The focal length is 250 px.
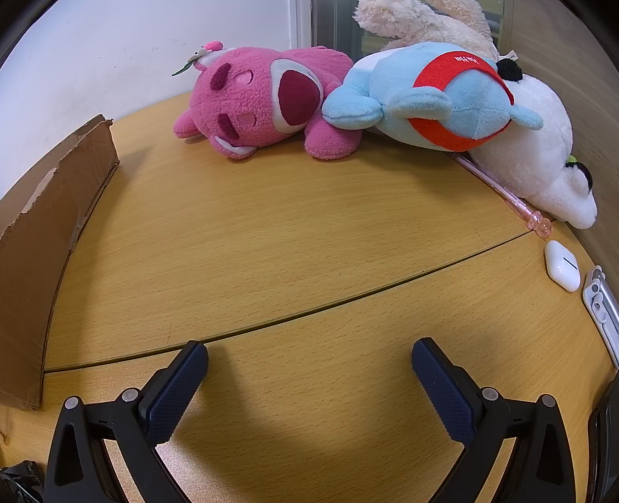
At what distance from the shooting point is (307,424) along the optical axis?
3.50 inches

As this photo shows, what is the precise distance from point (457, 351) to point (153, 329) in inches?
6.73

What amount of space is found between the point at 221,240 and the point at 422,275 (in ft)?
0.438

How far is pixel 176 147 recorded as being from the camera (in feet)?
0.902

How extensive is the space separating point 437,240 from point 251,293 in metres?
0.129

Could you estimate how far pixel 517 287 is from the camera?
128 millimetres

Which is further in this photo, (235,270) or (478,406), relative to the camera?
(235,270)

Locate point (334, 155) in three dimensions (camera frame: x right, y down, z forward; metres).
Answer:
(0.023, -0.090, 0.218)

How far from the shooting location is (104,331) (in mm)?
114

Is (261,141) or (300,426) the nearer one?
(300,426)

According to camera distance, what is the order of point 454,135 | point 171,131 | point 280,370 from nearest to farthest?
1. point 280,370
2. point 454,135
3. point 171,131

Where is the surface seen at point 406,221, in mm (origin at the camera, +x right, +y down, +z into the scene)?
(71, -23, 170)

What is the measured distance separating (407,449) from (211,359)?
4.12 inches

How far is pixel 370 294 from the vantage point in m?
0.134

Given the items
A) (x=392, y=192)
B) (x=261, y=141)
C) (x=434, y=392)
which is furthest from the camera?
(x=261, y=141)

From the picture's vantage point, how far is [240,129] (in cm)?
20.1

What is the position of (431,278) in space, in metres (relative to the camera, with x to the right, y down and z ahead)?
(0.075, 0.015, 0.137)

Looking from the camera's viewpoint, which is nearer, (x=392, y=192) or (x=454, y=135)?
(x=454, y=135)

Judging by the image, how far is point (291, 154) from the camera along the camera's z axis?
9.23 inches

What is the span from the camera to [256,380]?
102 mm

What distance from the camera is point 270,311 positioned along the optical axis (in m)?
0.126

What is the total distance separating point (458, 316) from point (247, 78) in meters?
0.240

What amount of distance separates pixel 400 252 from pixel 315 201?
0.074 metres
